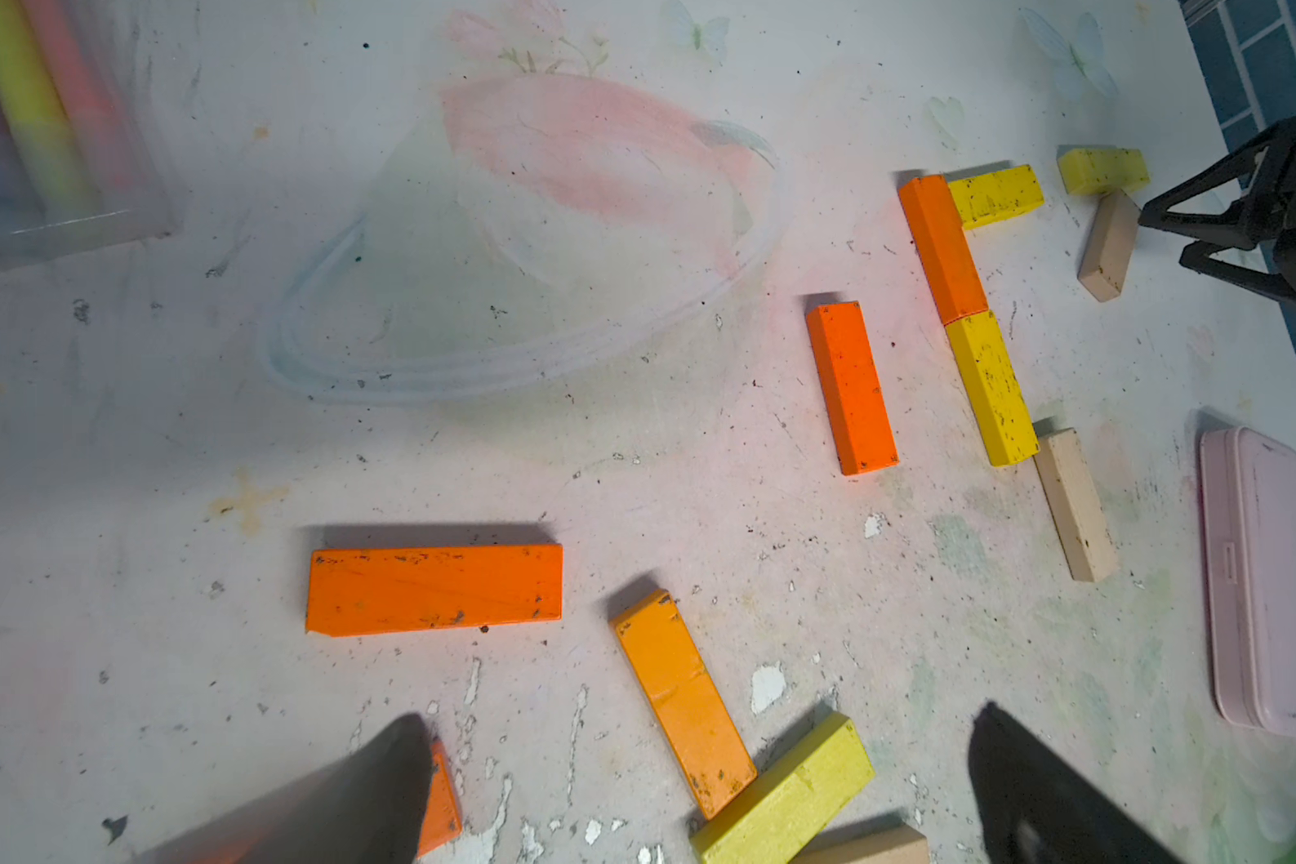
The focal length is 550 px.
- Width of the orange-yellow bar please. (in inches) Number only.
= 1.1
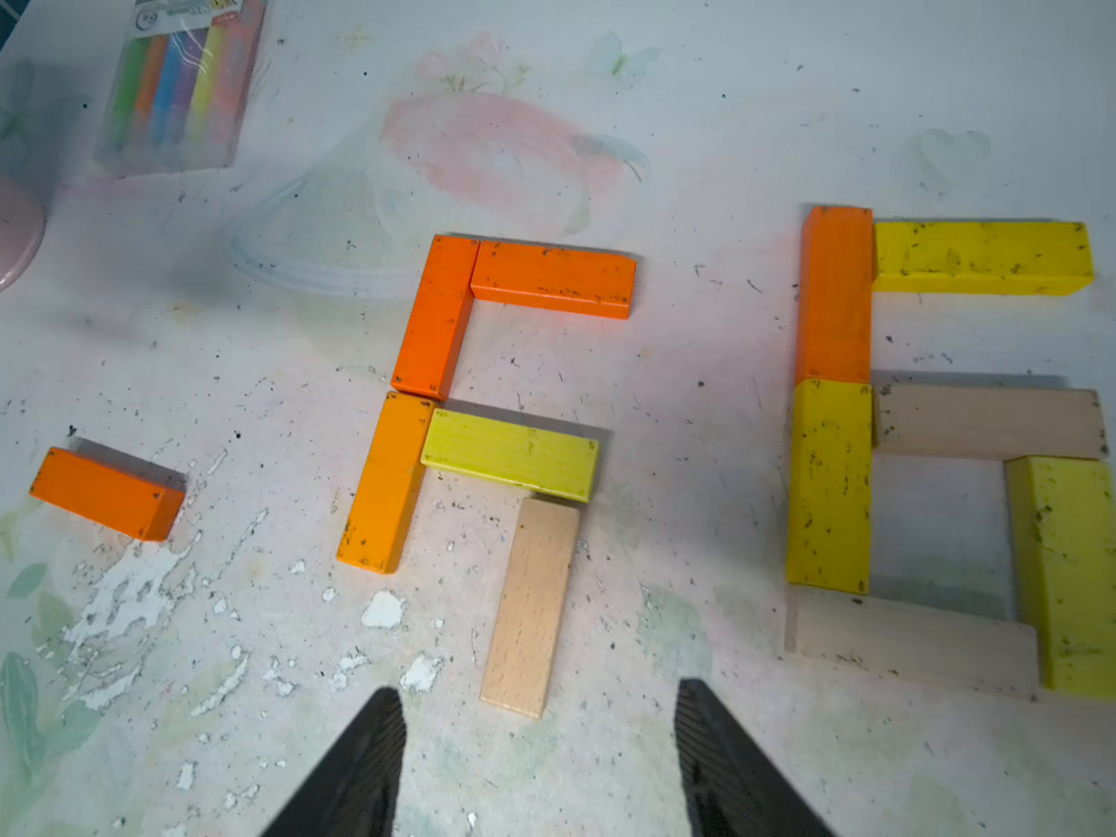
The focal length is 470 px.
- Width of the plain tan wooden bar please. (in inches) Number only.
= 1.2
